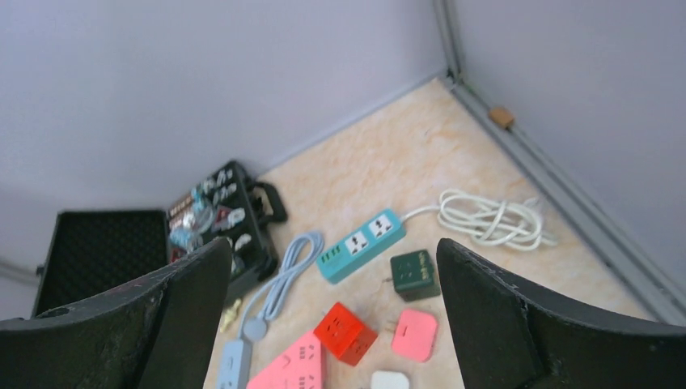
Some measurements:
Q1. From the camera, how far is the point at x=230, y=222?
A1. It's about 0.716m away.

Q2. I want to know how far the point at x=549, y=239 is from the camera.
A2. Close to 0.472m.

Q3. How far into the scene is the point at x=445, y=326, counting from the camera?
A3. 0.493m from the camera.

